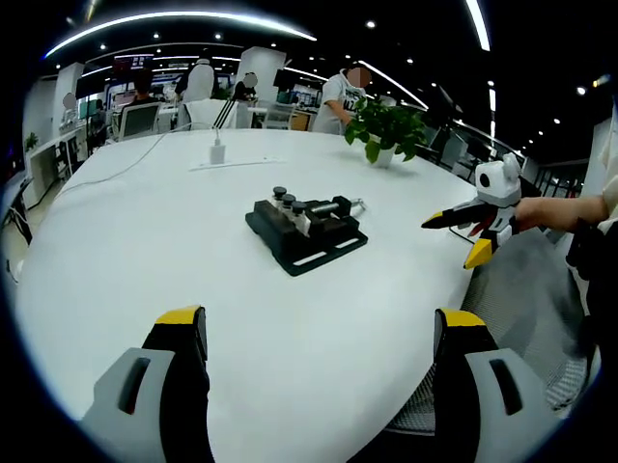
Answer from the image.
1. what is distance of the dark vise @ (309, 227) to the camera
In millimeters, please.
250 millimeters.
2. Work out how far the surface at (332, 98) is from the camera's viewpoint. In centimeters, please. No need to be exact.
155 centimeters from the camera.
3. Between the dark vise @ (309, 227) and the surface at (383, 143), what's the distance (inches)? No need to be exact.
It's about 25 inches.
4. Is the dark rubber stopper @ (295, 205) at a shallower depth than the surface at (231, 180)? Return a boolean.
True
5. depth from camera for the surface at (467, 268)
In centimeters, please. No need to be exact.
The depth is 19 centimeters.
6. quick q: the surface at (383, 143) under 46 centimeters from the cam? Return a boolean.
False
